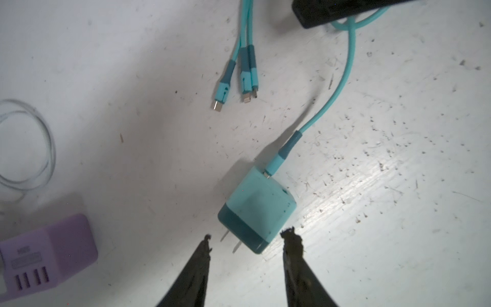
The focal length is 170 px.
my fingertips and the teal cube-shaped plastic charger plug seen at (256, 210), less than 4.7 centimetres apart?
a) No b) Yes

b

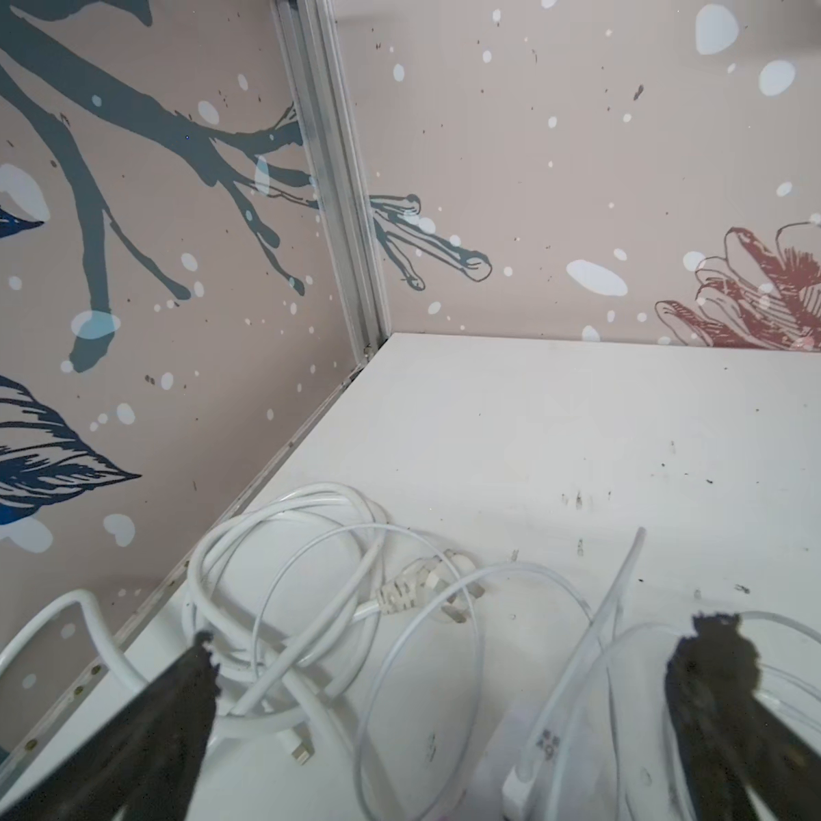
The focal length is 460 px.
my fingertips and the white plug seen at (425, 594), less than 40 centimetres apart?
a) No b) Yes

b

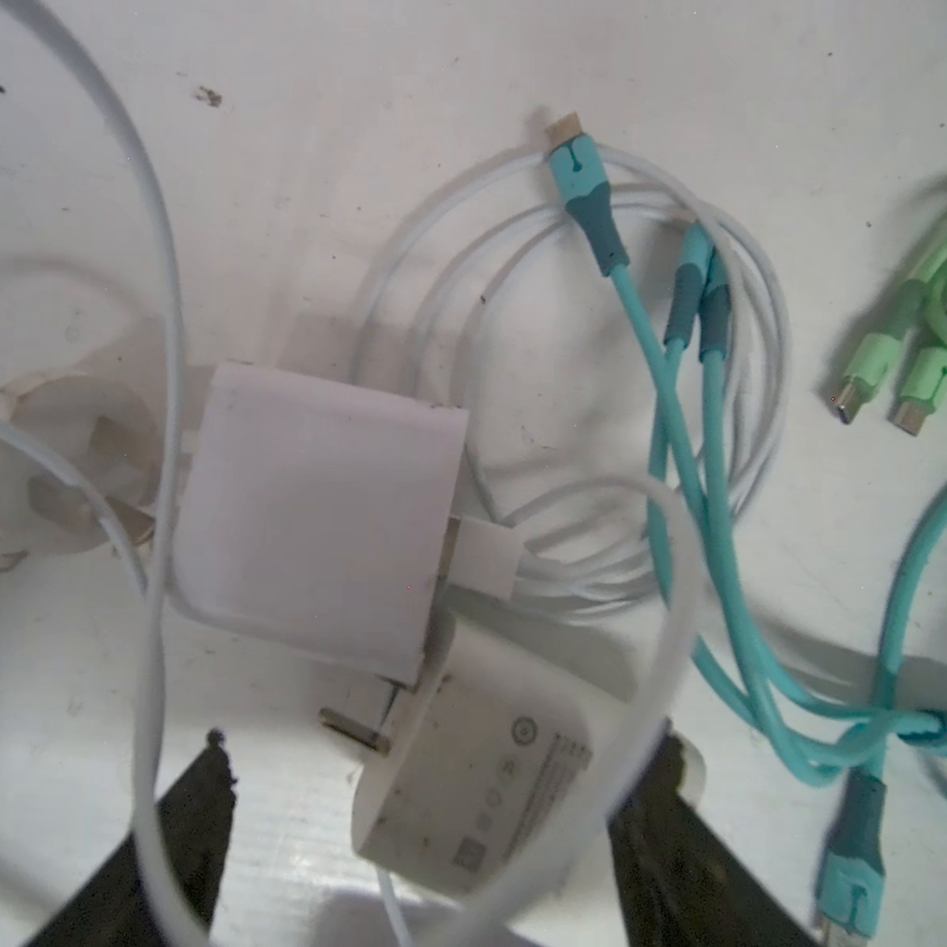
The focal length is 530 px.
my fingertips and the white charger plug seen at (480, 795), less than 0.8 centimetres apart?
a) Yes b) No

b

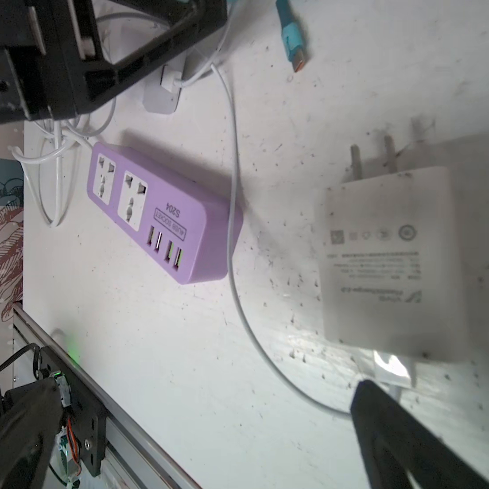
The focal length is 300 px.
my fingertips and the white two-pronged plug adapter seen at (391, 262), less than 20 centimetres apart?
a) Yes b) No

a

